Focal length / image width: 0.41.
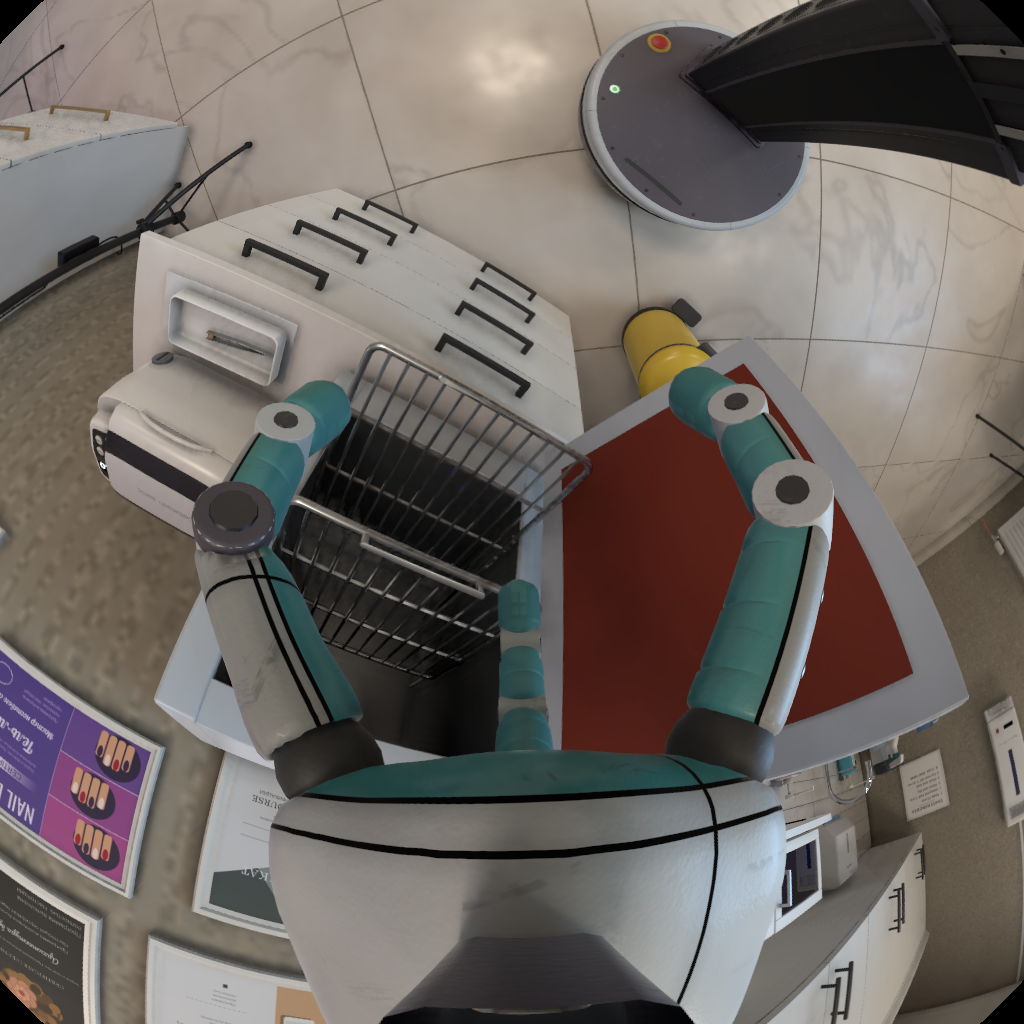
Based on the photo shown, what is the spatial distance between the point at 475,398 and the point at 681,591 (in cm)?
22.5

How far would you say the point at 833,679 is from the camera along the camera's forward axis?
0.181 meters

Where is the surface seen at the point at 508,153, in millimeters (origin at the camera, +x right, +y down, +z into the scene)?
(-9, -910, 788)

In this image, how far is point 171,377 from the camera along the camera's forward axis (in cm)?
41.7

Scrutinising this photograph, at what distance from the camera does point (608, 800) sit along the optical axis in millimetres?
29

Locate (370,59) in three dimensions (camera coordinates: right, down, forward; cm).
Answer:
(-36.1, -115.5, 56.6)

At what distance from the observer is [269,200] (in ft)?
2.777

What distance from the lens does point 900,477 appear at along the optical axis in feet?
4.533

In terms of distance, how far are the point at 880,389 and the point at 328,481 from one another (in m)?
1.806

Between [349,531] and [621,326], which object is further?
[621,326]

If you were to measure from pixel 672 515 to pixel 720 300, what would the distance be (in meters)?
1.039

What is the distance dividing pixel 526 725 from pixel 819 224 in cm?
142.8

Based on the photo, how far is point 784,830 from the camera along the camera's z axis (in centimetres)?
3.3

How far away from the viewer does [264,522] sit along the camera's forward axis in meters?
0.060

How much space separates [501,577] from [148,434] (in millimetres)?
473

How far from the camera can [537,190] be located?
860 mm

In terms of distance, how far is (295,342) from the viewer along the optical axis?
0.461 m

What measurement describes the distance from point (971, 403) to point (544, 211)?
2.026m

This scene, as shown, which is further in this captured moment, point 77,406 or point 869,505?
point 77,406

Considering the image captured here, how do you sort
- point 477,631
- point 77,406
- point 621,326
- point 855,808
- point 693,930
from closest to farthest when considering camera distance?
point 693,930 → point 477,631 → point 77,406 → point 621,326 → point 855,808

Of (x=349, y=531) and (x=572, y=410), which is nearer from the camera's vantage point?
(x=349, y=531)

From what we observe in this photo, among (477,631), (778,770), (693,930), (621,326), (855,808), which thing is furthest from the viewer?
(855,808)

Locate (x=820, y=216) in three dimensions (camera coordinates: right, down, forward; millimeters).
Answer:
(892, -855, 757)
